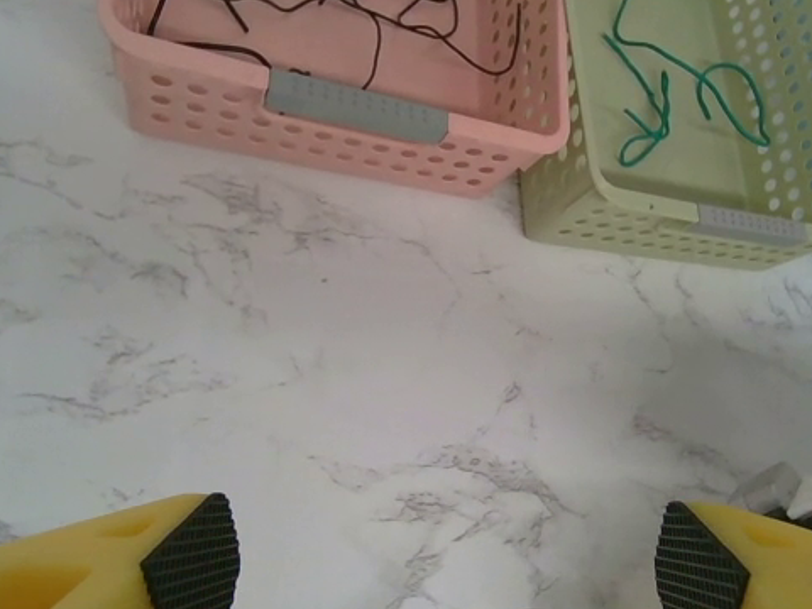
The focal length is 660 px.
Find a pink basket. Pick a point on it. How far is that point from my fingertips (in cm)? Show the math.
Where the fingertips would meet: at (449, 535), depth: about 9.5 cm
Pink basket: at (362, 102), depth: about 28.1 cm
Ahead = object depth - fingertip depth = 28.1 - 9.5 = 18.6 cm
Right of the fingertips: about -3.5 cm
Down from the fingertips: about -12.6 cm
Total distance = sqrt(ahead^2 + right^2 + down^2) = sqrt(18.6^2 + (-3.5)^2 + (-12.6)^2) = 22.7 cm
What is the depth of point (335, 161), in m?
0.34
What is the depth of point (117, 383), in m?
0.29
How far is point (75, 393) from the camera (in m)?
0.28
